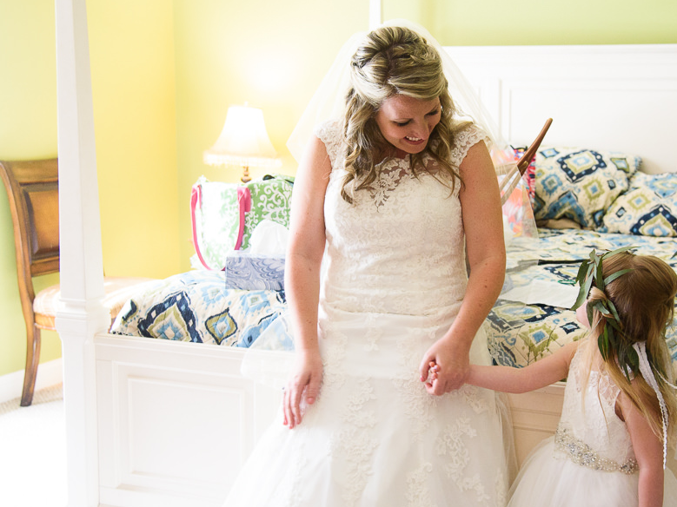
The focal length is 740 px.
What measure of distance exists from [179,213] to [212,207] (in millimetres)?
2255

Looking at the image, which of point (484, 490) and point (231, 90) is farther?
point (231, 90)

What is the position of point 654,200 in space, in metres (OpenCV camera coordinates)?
(1.30, -0.22, 2.94)

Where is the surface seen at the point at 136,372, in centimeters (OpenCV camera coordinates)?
(-52, 31, 199)

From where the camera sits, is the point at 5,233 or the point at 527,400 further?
the point at 5,233

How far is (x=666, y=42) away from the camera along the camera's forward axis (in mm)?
3297

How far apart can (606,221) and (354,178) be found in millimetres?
1791

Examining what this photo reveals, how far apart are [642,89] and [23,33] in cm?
283

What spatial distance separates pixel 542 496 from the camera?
138 cm

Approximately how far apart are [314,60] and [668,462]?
3063 mm

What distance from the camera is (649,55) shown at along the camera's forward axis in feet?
10.7

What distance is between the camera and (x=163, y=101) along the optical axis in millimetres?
4301

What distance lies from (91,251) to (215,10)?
2.61 metres

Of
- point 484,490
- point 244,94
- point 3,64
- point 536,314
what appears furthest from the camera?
point 244,94

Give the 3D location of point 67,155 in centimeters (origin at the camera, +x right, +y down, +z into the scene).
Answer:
(-68, -25, 192)

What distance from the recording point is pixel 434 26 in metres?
3.75

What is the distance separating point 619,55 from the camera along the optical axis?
3317mm

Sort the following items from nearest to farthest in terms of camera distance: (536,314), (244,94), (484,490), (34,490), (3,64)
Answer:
(484,490) < (536,314) < (34,490) < (3,64) < (244,94)

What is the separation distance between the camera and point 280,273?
75.5 inches

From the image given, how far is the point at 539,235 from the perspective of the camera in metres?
2.89

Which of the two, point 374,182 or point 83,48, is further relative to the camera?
point 83,48

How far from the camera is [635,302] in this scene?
1313 millimetres

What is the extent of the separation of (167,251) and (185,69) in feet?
3.46
